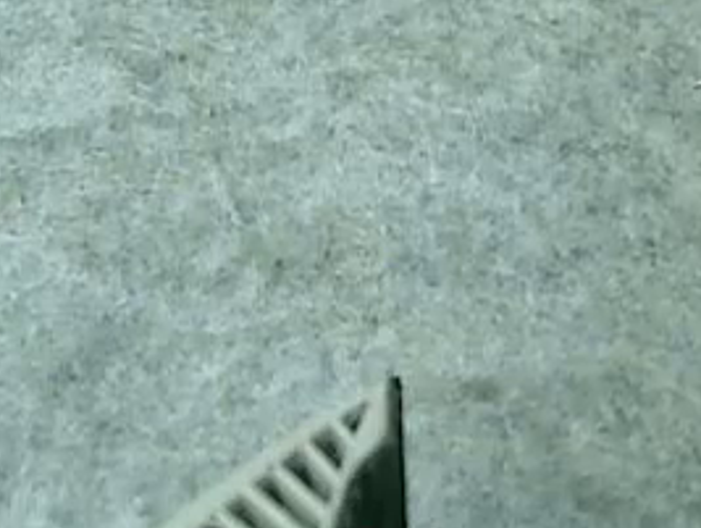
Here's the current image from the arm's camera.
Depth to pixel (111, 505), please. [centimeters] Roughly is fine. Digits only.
18
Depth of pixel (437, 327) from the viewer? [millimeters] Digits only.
195
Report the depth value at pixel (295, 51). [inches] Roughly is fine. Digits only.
9
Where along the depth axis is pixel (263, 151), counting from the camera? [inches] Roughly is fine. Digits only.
8
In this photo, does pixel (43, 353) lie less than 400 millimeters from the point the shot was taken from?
Yes.
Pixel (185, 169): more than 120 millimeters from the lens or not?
Yes.
